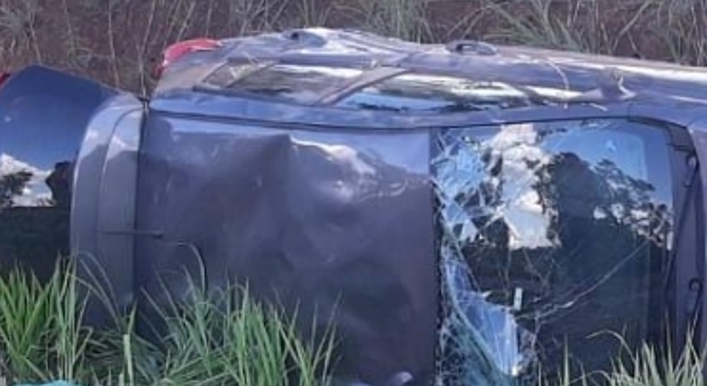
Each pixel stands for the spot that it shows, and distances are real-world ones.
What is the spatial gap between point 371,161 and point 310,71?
705 mm

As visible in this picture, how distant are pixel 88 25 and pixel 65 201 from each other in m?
3.81

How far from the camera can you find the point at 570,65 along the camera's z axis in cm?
530

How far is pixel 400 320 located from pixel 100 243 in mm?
1159

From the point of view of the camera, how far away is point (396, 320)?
16.4 feet

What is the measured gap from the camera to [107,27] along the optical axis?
940 cm

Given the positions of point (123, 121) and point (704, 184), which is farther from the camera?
point (123, 121)

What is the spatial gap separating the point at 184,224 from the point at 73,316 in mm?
512

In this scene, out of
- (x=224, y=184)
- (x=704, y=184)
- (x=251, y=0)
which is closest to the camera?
(x=704, y=184)

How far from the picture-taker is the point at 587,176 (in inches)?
187

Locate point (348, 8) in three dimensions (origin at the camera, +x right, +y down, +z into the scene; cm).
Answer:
(-2, -90, 866)

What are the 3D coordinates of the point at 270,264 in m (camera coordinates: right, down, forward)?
(-0.25, 0.22, 5.30)

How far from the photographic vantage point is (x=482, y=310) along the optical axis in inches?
191

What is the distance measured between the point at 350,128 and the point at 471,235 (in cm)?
56

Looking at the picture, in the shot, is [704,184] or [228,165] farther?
[228,165]

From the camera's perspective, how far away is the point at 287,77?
569 cm

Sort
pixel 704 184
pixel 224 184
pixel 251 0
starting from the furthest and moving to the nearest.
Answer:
pixel 251 0 > pixel 224 184 > pixel 704 184

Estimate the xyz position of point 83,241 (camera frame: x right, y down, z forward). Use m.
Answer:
(-0.87, 0.16, 5.66)

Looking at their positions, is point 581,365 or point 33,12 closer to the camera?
point 581,365

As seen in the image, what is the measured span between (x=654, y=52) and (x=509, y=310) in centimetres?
322

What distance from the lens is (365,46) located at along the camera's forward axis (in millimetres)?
6130

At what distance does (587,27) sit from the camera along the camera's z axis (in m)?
7.94

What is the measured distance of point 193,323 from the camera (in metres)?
5.43
